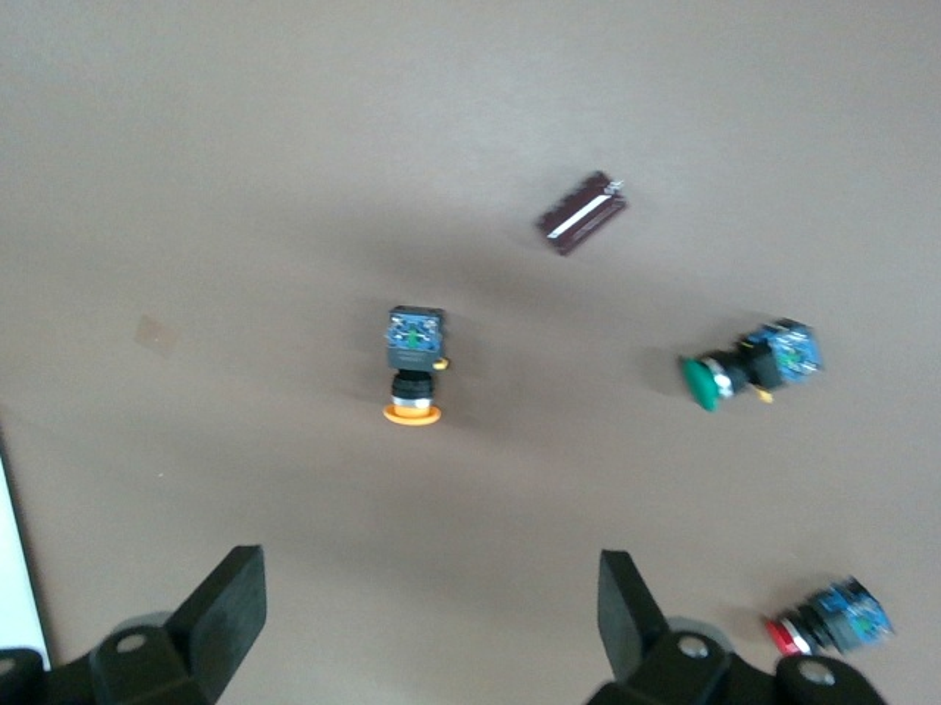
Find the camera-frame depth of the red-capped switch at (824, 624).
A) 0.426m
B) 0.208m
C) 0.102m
A) 0.426m
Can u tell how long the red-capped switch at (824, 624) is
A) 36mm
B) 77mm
B) 77mm
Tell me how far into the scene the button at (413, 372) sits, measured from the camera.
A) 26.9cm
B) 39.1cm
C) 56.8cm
B) 39.1cm
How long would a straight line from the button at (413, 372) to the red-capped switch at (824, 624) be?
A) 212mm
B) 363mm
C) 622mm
B) 363mm
